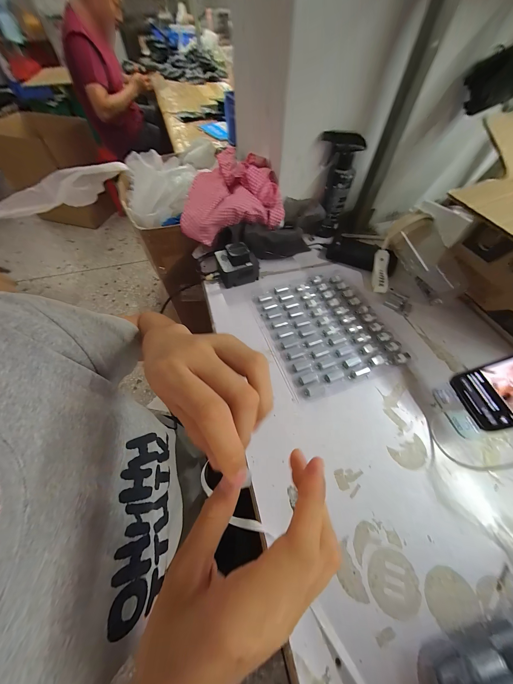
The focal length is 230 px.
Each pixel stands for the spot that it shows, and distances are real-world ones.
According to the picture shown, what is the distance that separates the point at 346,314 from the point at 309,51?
45.7 cm

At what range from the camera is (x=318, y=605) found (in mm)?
236

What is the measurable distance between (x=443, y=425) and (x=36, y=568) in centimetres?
47.0

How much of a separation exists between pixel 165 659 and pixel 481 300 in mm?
644

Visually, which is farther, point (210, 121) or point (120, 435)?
point (210, 121)

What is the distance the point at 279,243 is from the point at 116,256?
5.606 ft

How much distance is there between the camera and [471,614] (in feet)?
0.764

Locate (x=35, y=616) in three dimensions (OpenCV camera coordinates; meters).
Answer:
(-0.135, 0.168, 0.138)

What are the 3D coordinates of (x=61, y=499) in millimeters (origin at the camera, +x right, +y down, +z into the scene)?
(-141, 114, 163)

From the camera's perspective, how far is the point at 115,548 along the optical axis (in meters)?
0.188

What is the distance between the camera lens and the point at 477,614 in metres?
0.232

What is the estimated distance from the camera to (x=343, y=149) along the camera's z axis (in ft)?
1.526

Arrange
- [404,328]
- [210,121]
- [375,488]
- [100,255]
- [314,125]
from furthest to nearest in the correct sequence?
[100,255]
[210,121]
[314,125]
[404,328]
[375,488]

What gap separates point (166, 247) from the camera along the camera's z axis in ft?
1.744

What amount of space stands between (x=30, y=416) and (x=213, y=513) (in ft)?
0.501

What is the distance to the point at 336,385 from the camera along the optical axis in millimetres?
363

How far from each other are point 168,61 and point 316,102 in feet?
6.201

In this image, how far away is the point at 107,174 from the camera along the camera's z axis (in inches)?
23.09

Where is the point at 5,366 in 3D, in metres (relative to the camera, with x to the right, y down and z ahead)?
(-0.189, 0.019, 0.170)

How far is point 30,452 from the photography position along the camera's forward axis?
6.13 inches

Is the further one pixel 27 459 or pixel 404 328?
pixel 404 328

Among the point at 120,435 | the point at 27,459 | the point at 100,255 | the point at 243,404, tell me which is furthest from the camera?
the point at 100,255

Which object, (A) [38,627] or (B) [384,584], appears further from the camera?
(B) [384,584]
